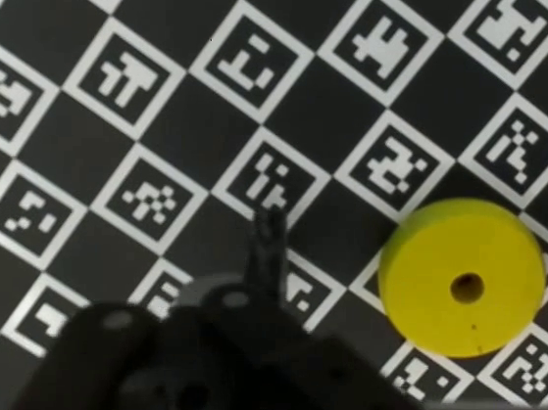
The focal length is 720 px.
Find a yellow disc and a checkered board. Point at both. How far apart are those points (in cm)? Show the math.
Yellow disc: at (461, 276), depth ≈ 16.4 cm
Checkered board: at (265, 22), depth ≈ 15.4 cm
Difference across the image ≈ 7.2 cm
Depth difference = 16.4 − 15.4 = 1.0 cm
Distance = √(difference across the image² + depth difference²) = √(7.2² + 1.0²) = 7.3 cm
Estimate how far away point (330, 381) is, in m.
0.09
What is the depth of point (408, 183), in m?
0.16
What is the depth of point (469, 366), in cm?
17.6
